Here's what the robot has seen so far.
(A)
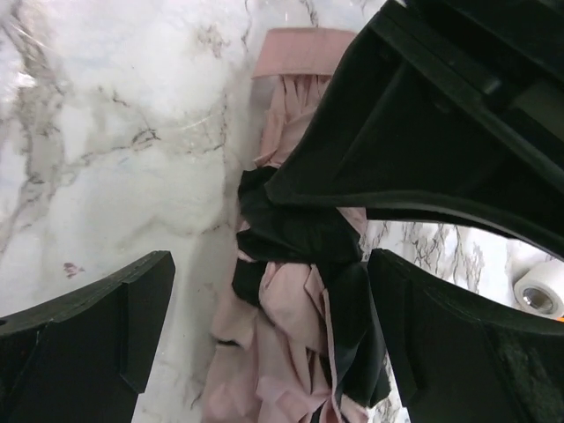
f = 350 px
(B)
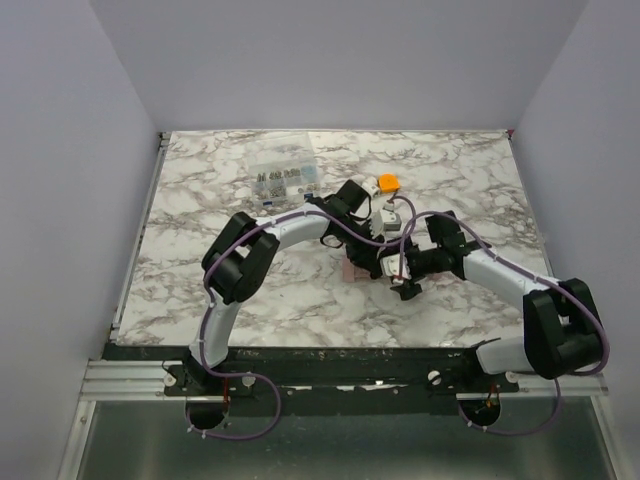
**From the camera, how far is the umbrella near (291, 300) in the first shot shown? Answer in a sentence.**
The image puts the umbrella near (291, 300) in the first shot shown at a depth of 13.8 cm.

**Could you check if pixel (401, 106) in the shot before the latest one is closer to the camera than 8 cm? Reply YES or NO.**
NO

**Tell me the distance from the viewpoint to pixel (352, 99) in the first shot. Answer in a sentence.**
From where the picture was taken, pixel (352, 99) in the first shot is about 12.8 cm away.

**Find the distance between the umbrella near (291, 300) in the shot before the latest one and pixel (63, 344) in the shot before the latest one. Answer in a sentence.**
The real-world distance between the umbrella near (291, 300) in the shot before the latest one and pixel (63, 344) in the shot before the latest one is approximately 8.1 cm.

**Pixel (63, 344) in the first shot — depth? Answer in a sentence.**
The image puts pixel (63, 344) in the first shot at a depth of 7.6 cm.

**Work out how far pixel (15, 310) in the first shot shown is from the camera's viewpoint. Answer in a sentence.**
As far as I can tell, pixel (15, 310) in the first shot shown is 14.6 cm from the camera.

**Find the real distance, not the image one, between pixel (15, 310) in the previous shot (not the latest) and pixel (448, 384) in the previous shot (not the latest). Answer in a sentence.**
Taking depth into account, pixel (15, 310) in the previous shot (not the latest) and pixel (448, 384) in the previous shot (not the latest) are 16.6 cm apart.

